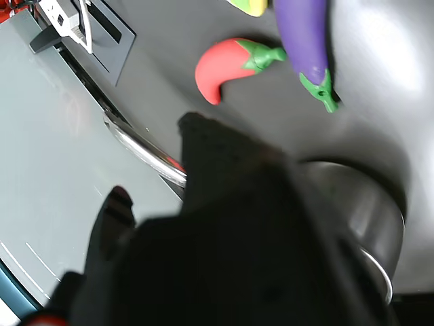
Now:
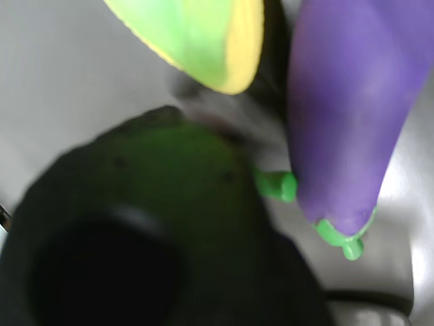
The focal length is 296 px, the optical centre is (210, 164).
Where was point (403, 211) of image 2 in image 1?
[360, 88]
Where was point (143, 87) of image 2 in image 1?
[228, 20]
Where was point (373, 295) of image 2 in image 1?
[366, 171]
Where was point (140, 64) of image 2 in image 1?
[226, 9]
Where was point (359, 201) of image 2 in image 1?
[311, 61]
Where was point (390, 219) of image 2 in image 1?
[353, 93]
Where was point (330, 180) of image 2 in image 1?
[294, 49]
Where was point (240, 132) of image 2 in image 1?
[270, 39]
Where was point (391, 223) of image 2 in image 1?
[355, 96]
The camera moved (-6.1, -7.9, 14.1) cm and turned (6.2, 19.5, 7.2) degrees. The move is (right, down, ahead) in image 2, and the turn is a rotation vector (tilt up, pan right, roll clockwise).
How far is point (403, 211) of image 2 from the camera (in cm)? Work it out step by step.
Match in image 1: (360, 88)
Lens distortion: too large to triangulate
Depth by eye ≈ 12.6 cm
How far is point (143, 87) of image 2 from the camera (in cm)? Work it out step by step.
Match in image 1: (228, 20)
Lens distortion: too large to triangulate
Depth by eye ≈ 13.4 cm
